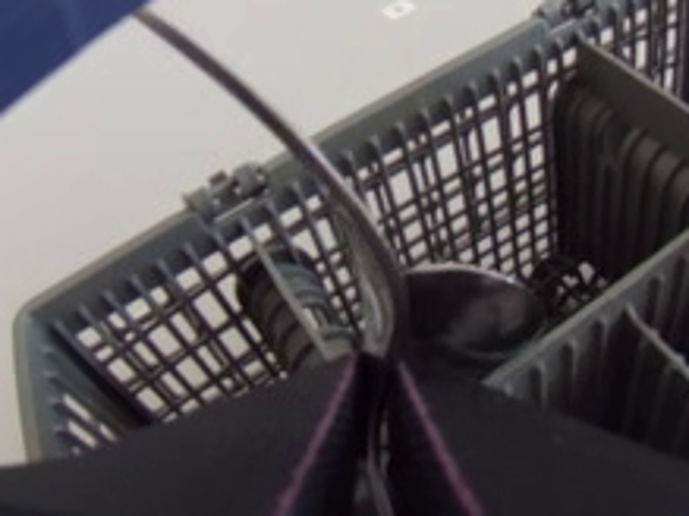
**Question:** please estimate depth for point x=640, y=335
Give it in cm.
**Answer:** 13.8 cm

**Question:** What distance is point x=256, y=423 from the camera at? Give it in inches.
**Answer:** 2.9 in

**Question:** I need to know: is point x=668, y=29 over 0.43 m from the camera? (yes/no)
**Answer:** no

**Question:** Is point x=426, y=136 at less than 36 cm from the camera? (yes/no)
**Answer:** yes

